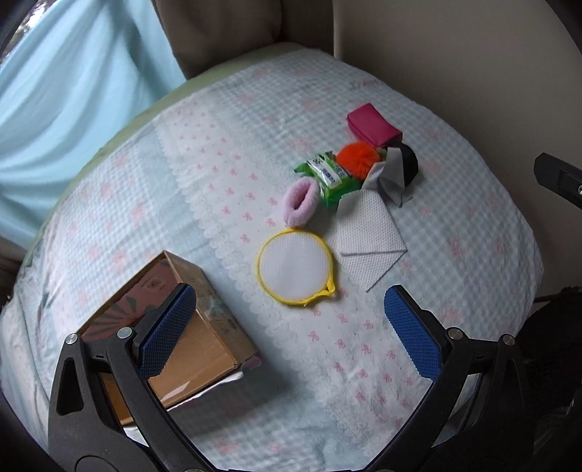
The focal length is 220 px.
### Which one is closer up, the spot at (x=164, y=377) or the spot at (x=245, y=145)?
The spot at (x=164, y=377).

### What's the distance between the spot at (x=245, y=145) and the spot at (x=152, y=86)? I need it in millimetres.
Approx. 649 mm.

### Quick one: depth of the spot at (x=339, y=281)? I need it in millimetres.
Approx. 313 mm.

